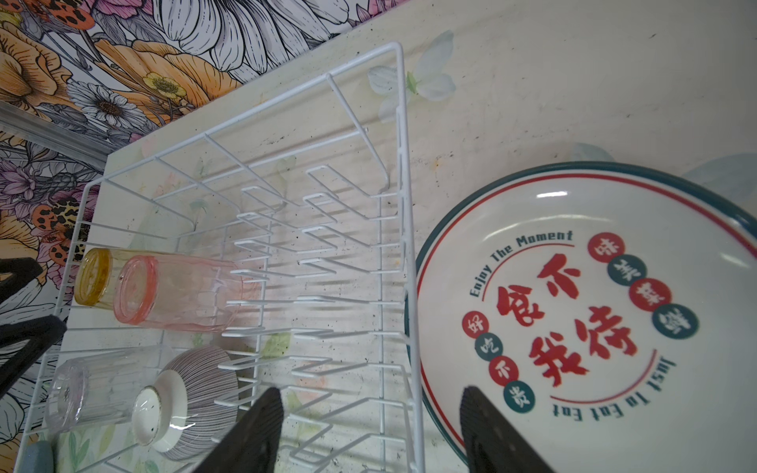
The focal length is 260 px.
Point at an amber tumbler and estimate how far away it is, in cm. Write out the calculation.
Location: (94, 278)
Opposite edges: (111, 309), (120, 249)
Size in the image = sqrt((120 - 111)^2 + (309 - 249)^2) = 61 px
Real size: about 6.5 cm
Depth = focal length * real size / size in the image = 260 * 6.5 / 61 = 27.7 cm
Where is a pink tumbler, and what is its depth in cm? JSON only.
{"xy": [176, 291], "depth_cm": 26.3}
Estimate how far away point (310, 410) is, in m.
0.27
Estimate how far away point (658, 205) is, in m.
0.16
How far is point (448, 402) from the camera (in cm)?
18.5
